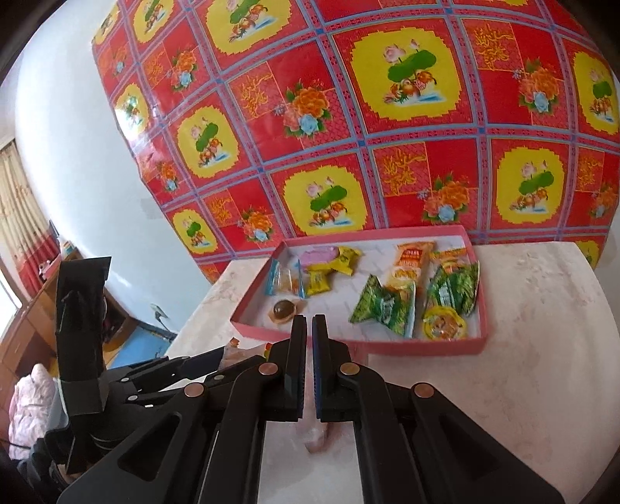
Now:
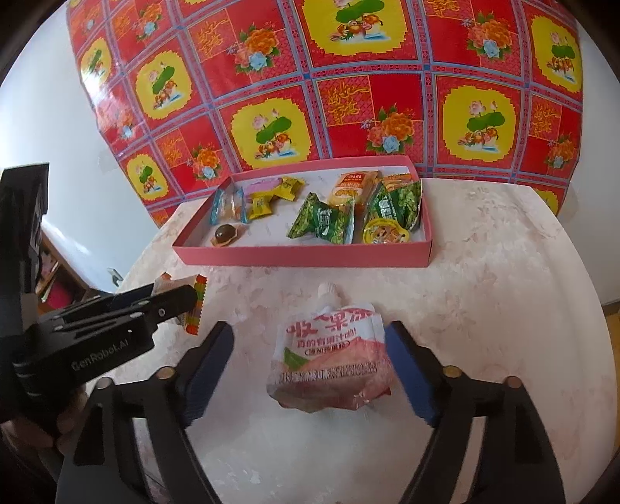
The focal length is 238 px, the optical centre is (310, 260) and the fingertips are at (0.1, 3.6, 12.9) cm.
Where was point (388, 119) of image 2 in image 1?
[444, 189]
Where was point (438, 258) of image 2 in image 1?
[489, 343]
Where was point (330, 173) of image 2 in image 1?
[387, 243]
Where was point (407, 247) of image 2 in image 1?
[463, 342]
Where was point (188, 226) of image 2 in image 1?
[245, 298]
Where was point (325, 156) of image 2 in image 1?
[381, 226]
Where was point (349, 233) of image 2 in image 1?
[410, 322]
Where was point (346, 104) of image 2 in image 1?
[402, 174]
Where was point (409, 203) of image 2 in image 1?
[467, 289]
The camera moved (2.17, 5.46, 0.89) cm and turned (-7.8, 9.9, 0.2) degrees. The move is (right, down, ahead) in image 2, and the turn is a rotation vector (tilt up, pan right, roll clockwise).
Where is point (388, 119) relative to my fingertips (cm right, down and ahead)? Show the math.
Match in image 1: (444, 189)
Lens distortion: too large to triangulate
Depth by eye ~ 25.4 cm
Right of the camera ~ 9.9 cm
Down from the camera ~ -17.9 cm
Offset = (right, down, depth) - fingertips = (9.9, -17.9, 25.4) - (0.1, 3.6, 12.9) = (9.8, -21.5, 12.5) cm
Would the fingertips close on that exact spot? no
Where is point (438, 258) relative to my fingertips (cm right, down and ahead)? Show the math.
Match in image 1: (489, 343)
Lens distortion: too large to triangulate
Depth by eye ~ 19.7 cm
Right of the camera ~ 11.8 cm
Down from the camera ~ -0.1 cm
Offset = (right, down, depth) - fingertips = (11.8, -0.1, 19.7) - (0.1, 3.6, 12.9) = (11.7, -3.7, 6.8) cm
Would the fingertips close on that exact spot? no
